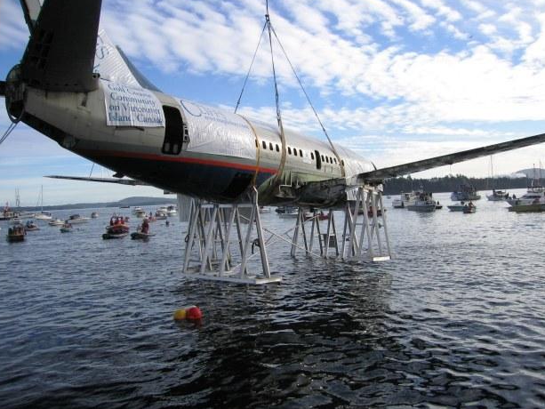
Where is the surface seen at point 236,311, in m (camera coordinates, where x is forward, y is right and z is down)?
(16.43, -1.36, 4.07)

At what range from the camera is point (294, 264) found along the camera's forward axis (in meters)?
29.4

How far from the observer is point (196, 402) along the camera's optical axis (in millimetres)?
8952

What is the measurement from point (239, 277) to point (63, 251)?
3440 centimetres

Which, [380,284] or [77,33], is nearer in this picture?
[77,33]

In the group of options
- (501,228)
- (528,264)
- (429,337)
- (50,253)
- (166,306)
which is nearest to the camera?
(429,337)

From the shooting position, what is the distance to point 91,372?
1076 cm

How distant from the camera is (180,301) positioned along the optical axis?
1879cm

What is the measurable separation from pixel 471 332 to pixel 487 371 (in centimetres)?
301

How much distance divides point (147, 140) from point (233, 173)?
439cm

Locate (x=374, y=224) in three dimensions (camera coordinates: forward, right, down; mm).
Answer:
(25825, 6092, 1191)

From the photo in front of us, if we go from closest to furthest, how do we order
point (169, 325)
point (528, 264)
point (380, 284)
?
1. point (169, 325)
2. point (380, 284)
3. point (528, 264)

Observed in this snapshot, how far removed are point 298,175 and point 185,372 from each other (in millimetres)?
12678

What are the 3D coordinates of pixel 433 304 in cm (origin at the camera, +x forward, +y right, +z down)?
(1674, 622, 386)

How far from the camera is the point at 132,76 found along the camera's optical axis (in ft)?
50.5

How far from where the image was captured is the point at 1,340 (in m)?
14.3

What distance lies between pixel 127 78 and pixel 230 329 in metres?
9.29

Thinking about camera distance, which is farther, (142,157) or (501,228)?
(501,228)

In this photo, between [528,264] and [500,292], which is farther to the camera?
[528,264]

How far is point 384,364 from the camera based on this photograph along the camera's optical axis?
10827 mm

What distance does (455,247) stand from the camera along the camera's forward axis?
120 ft

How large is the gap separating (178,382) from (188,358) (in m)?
1.56

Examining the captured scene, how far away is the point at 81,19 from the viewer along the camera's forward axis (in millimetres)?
7613
